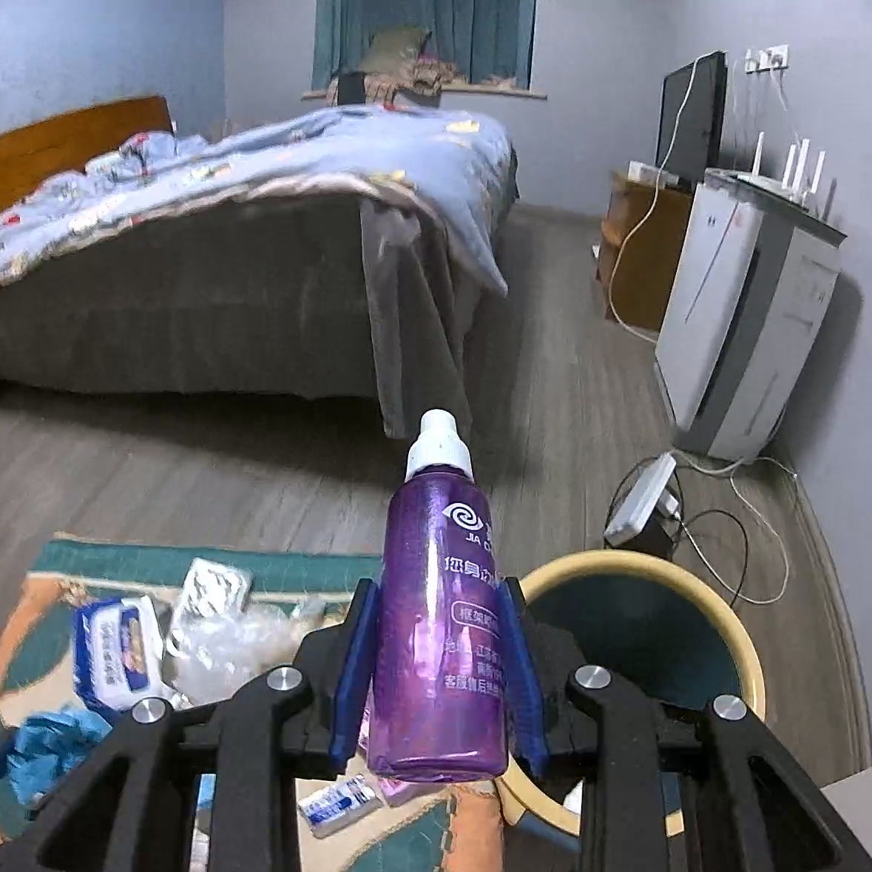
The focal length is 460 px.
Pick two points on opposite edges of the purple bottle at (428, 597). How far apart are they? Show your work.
True size ≈ 3.1 cm
Opposite edges: (379, 591), (501, 606)
Apparent size = √((501 - 379)² + (606 - 591)²) = 123 px
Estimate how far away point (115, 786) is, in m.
0.046
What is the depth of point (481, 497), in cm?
13.5
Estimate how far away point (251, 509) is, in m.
0.765
